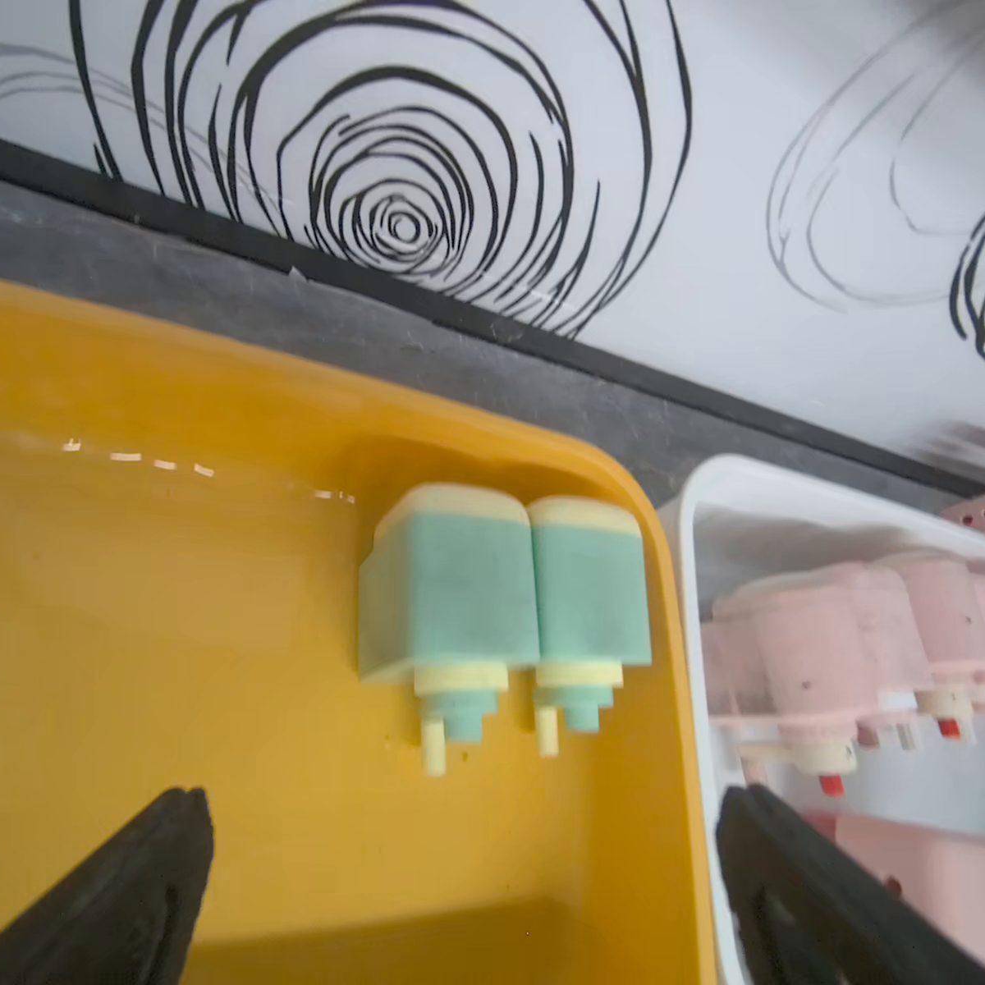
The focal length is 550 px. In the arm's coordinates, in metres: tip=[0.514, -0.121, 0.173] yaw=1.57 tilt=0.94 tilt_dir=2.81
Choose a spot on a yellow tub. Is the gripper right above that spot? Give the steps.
Yellow tub: pixel (31, 510)
Where the gripper would land: (306, 774)
Error right in the image: about -0.116 m
Error up in the image: about 0.089 m
Image right, in the arm's axes = (cos(yaw), sin(yaw)) = (cos(1.57), sin(1.57)) = (0.001, 1.000)
Image up, in the arm's axes = (-sin(yaw), cos(yaw)) = (-1.000, 0.001)
Move = error right * image right + error up * image up = -0.116 * (0.001, 1.000) + 0.089 * (-1.000, 0.001) = (-0.089, -0.116) m
New position = tip + move = (0.514, -0.121) + (-0.089, -0.116) = (0.425, -0.237) m
Length of the move = sqrt((-0.089)^2 + (-0.116)^2) = 0.146 m
Lined up (within 0.02 m)? 0.146 >= 0.02, so no
